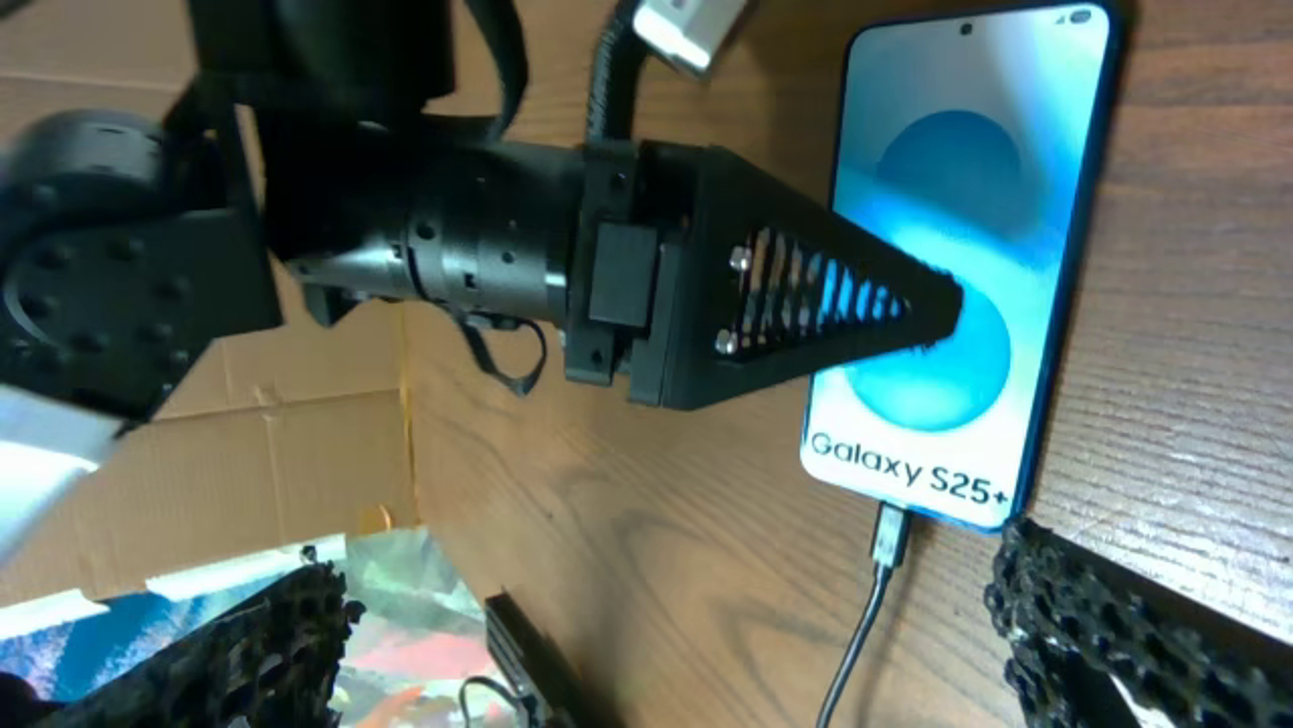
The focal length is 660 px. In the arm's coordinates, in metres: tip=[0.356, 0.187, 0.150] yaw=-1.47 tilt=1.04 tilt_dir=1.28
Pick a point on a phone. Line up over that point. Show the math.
Phone: pixel (976, 104)
Where the gripper would land: (1131, 458)
Offset right in the picture: about -0.041 m
Offset up in the picture: about 0.103 m
Picture right, in the arm's axes = (cos(yaw), sin(yaw)) = (cos(-1.47), sin(-1.47)) = (0.101, -0.995)
Picture up, in the arm's axes = (-sin(yaw), cos(yaw)) = (0.995, 0.101)
Move = offset right * picture right + offset up * picture up = -0.041 * (0.101, -0.995) + 0.103 * (0.995, 0.101) = (0.098, 0.051) m
New position = tip + move = (0.356, 0.187) + (0.098, 0.051) = (0.454, 0.238) m
Length of the move = sqrt(0.098^2 + 0.051^2) = 0.110 m
Lined up already (within 0.02 m)? 0.110 >= 0.02, so no
